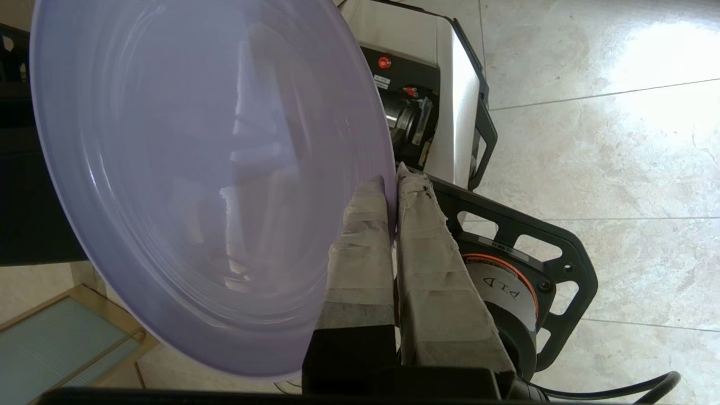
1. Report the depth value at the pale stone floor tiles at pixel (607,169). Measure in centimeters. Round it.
93 cm.
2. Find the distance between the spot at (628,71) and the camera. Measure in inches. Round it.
33 in.
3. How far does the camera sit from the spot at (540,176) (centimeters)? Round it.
100 cm.
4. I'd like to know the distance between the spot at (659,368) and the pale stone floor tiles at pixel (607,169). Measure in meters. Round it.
0.62 m.
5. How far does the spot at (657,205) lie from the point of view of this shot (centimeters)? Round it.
91 cm.
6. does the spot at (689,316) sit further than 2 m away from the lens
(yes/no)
No.
